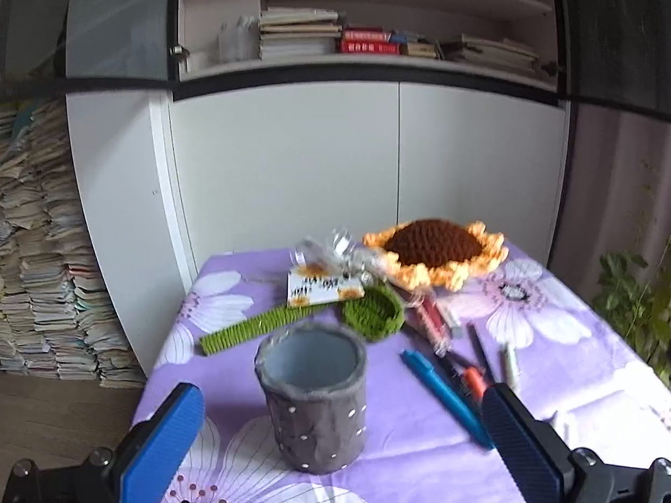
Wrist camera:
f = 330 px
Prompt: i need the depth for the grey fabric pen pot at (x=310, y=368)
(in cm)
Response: 23.0

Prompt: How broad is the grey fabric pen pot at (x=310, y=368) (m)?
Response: 0.062

